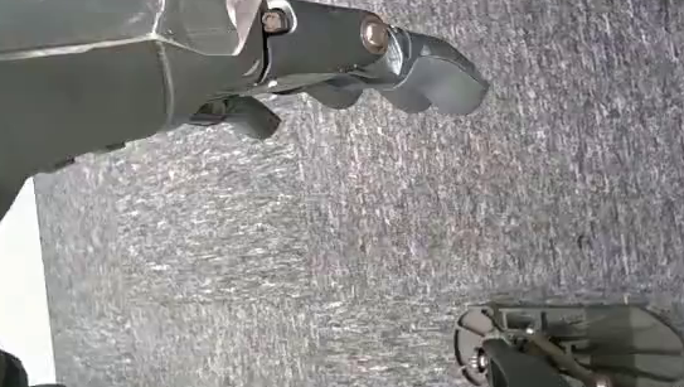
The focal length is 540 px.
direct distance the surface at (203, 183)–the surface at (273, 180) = 0.162 m
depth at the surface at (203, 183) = 0.915 m
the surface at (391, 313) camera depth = 0.698 m
